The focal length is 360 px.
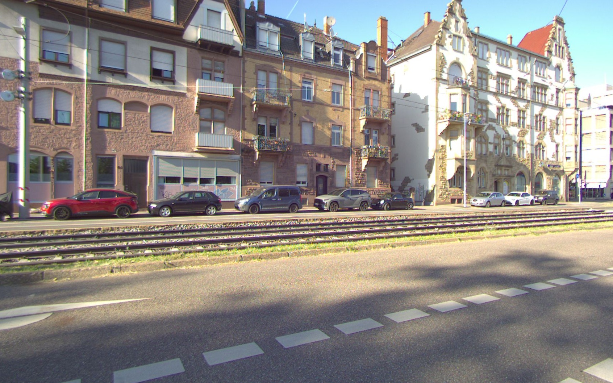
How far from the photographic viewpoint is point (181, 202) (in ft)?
66.5

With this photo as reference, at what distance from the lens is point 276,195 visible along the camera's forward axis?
75.8 ft

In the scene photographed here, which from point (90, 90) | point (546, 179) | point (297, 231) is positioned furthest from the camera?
point (546, 179)

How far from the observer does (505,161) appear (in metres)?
43.0

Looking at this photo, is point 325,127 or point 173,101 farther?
point 325,127

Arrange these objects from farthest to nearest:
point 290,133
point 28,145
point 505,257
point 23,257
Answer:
1. point 290,133
2. point 28,145
3. point 23,257
4. point 505,257

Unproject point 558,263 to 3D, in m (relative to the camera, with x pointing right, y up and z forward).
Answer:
(4.92, -1.35, 6.91)

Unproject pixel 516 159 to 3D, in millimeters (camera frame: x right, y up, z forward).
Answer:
(26352, 3796, 44314)

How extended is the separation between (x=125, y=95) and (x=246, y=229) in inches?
628

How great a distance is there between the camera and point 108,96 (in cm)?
2275

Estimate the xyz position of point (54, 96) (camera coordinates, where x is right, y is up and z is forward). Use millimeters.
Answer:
(-15016, 5455, 21402)

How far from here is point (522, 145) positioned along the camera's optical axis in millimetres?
44945

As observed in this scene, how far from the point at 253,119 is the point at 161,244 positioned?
1866 centimetres

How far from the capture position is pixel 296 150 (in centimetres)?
2918

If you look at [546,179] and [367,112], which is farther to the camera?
[546,179]

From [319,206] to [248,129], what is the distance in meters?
7.77

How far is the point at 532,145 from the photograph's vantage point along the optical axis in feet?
151

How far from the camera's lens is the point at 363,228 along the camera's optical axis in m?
13.0

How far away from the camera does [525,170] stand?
4526cm

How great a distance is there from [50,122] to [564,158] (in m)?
58.0

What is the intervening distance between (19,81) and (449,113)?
34135 millimetres

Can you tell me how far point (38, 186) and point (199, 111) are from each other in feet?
34.8

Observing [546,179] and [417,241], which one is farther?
[546,179]
